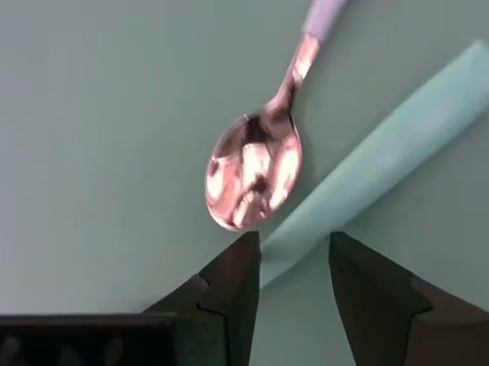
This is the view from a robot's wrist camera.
For the spoon handle near <318, 29> to get to the teal handle near <459, 92>, it must be dragged across the image to the right.
In image terms, the vertical direction the teal handle near <459, 92> must move to reach the spoon handle near <318, 29> is up.
